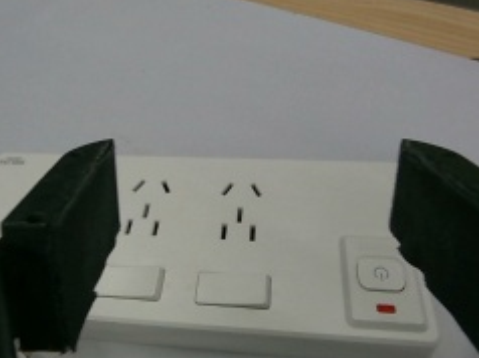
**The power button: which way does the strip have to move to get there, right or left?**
right

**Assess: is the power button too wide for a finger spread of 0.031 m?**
No

